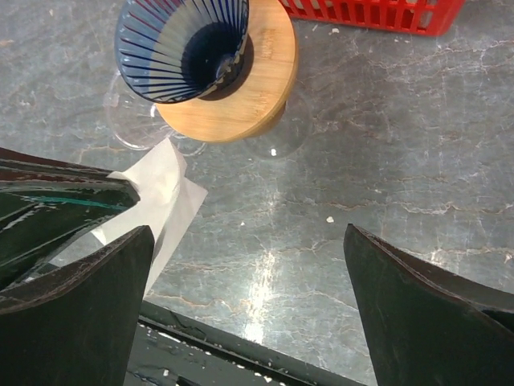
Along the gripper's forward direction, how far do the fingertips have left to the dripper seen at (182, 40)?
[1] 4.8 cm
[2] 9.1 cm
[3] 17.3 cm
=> 3
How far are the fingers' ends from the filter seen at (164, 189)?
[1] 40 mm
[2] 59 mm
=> 1
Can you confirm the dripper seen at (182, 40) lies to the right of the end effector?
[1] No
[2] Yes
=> 1
